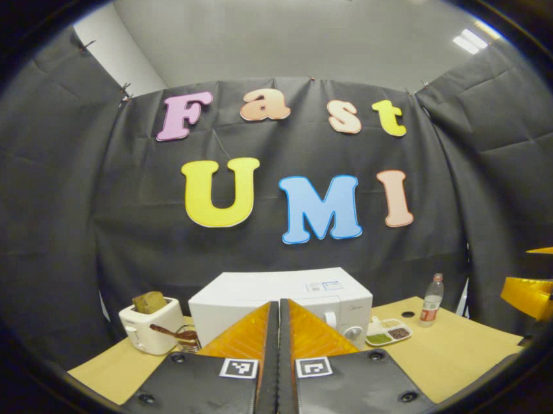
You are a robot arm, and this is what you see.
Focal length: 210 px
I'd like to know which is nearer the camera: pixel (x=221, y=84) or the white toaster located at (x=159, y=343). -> Closer: the white toaster located at (x=159, y=343)
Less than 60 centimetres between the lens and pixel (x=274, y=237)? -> No
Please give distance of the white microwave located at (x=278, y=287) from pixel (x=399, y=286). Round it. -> About 70 centimetres apart.
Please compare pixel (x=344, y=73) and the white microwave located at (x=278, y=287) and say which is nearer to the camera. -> It looks like the white microwave located at (x=278, y=287) is nearer.
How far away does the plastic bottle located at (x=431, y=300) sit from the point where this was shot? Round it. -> That's 47 centimetres.
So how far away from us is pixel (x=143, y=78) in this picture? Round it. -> Roughly 160 centimetres.
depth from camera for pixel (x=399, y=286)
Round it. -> The depth is 82 centimetres.
